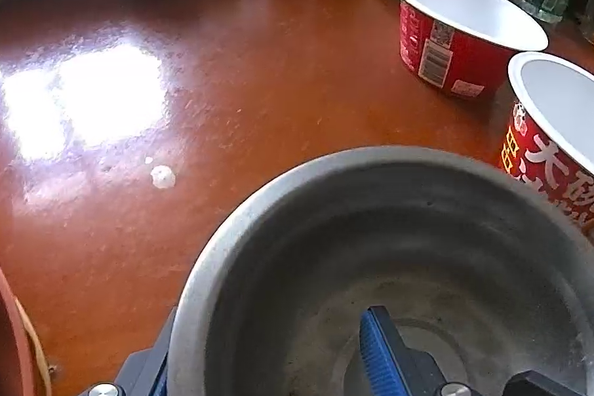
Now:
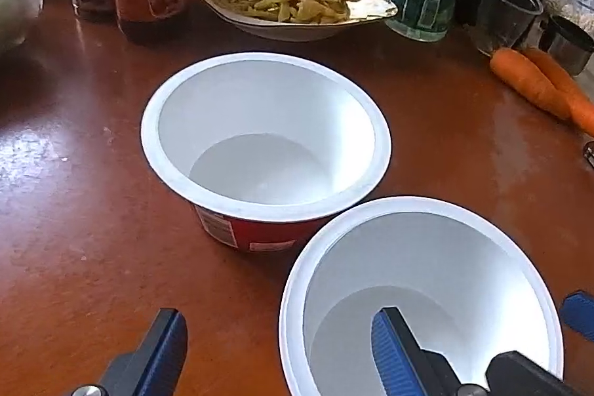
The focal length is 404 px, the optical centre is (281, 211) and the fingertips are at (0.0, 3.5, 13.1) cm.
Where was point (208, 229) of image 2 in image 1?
[423, 68]
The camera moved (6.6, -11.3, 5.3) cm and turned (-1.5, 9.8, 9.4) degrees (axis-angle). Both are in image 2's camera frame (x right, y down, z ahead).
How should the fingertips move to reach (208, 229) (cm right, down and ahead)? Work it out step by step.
Match in image 1: (423, 68)
Lens distortion: too large to triangulate
Estimated depth ≈ 18.8 cm
Right of the camera = (x − centre x) × depth ÷ focal length = (208 − 281) × 18.8 ÷ 404 = -3.4 cm
Down from the camera = (y − centre y) × depth ÷ focal length = (229 − 211) × 18.8 ÷ 404 = 0.8 cm
Offset = (right, down, depth) − fingertips = (-3.4, 0.8, 18.8) − (0.0, 3.5, 13.1) = (-3.4, -2.7, 5.7) cm
Between the fingers? no
